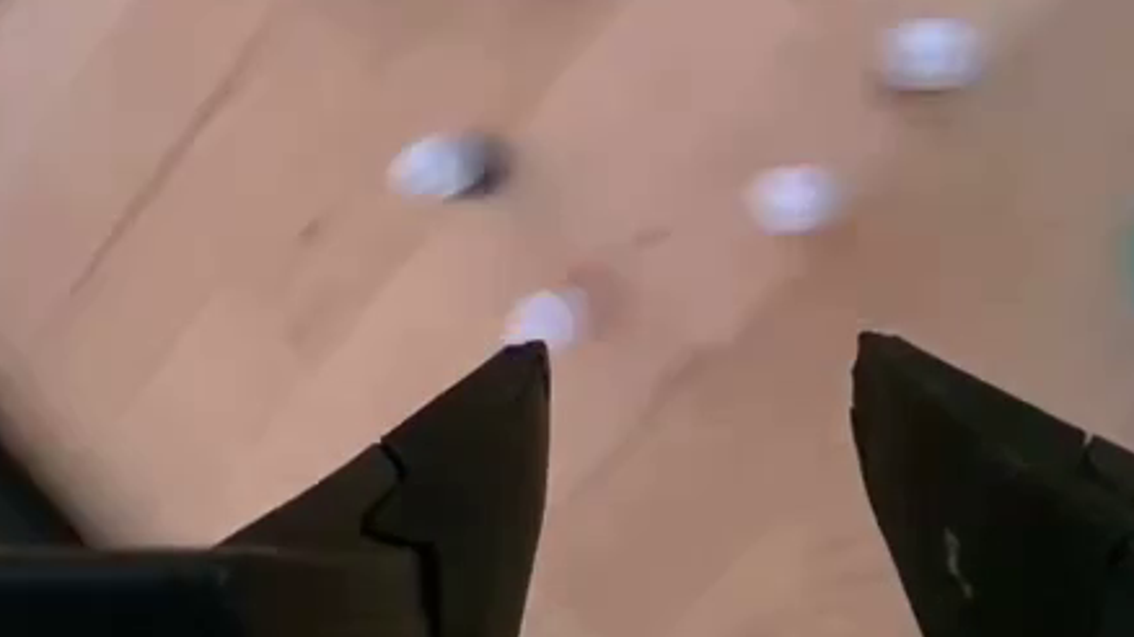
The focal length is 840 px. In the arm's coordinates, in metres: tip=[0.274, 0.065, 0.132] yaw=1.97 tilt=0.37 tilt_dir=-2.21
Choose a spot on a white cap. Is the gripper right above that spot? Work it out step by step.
White cap: pixel (933, 47)
Where the gripper would land: (743, 262)
Gap right in the image ≈ 0.053 m
Gap up in the image ≈ 0.061 m
Image right, in the arm's axes = (cos(yaw), sin(yaw)) = (cos(1.97), sin(1.97)) = (-0.389, 0.921)
Image up, in the arm's axes = (-sin(yaw), cos(yaw)) = (-0.921, -0.389)
Move = gap right × image right + gap up × image up = 0.053 × (-0.389, 0.921) + 0.061 × (-0.921, -0.389) = (-0.077, 0.025) m
New position = tip + move = (0.274, 0.065) + (-0.077, 0.025) = (0.197, 0.090) m
Length of the move = √((-0.077)² + 0.025²) = 0.081 m
Lined up (within 0.02 m)? 0.081 ≥ 0.02, so no
